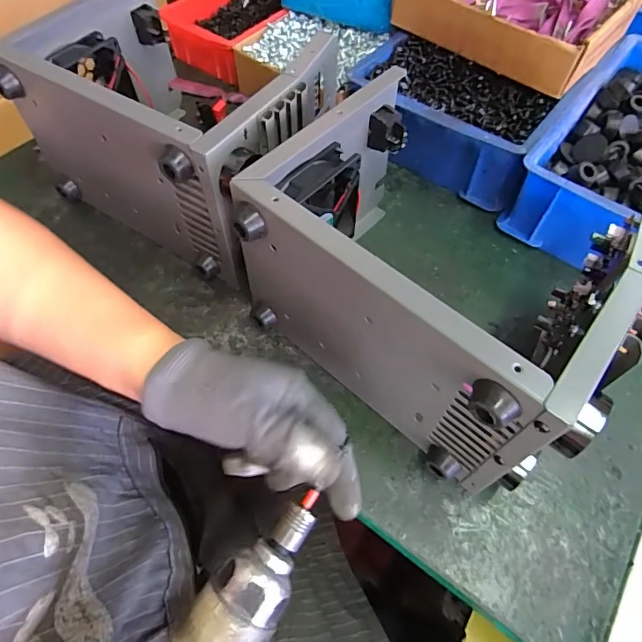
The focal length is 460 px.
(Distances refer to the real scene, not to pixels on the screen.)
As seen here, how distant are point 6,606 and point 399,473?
0.776 feet

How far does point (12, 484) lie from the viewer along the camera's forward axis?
262mm

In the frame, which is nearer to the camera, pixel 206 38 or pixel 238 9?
pixel 206 38

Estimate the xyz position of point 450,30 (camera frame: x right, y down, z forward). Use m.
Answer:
(0.136, -0.303, 0.466)

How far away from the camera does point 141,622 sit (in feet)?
1.126

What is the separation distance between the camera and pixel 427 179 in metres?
0.500

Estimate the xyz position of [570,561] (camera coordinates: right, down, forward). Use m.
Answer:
(0.168, 0.162, 0.308)

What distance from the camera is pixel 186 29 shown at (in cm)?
55.7

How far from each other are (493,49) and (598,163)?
15.4 centimetres

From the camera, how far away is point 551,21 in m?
0.470

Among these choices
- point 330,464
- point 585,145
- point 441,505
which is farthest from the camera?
point 585,145

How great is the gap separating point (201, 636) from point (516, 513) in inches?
8.76

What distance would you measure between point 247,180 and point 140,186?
0.151 meters

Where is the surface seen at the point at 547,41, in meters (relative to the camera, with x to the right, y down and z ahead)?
(0.208, -0.257, 0.408)

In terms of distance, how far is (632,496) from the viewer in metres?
0.330

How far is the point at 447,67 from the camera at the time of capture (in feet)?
1.644

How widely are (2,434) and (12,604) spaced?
9.8 cm

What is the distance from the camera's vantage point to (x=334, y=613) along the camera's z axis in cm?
45.1

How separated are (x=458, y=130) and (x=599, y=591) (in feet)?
1.257

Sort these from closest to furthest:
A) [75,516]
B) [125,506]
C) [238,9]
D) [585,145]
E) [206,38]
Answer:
[75,516], [125,506], [585,145], [206,38], [238,9]

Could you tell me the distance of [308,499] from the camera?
0.838ft

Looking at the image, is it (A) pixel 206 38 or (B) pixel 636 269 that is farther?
(A) pixel 206 38
